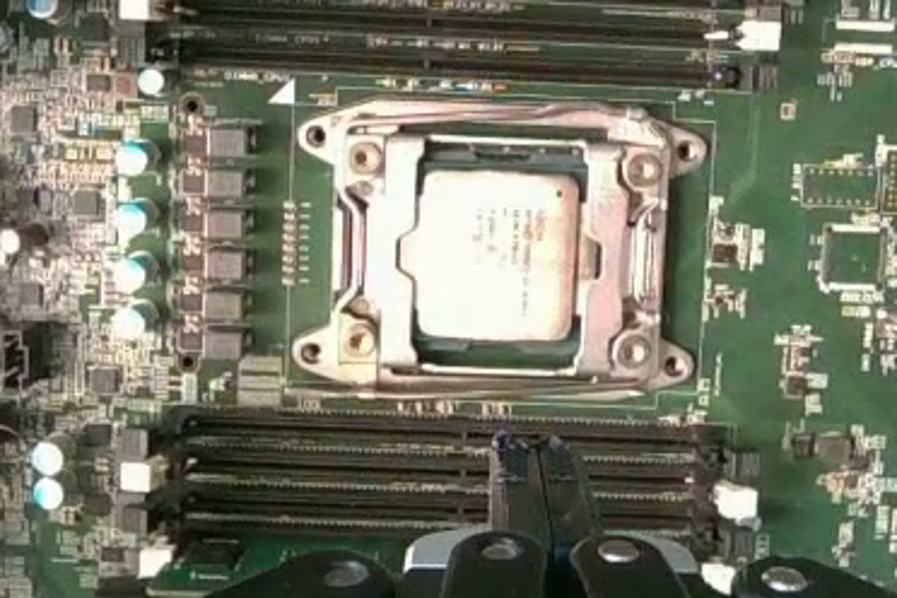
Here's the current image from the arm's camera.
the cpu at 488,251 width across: 4.4 cm
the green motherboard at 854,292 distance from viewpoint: 25.2 cm
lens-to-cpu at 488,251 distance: 24.1 cm
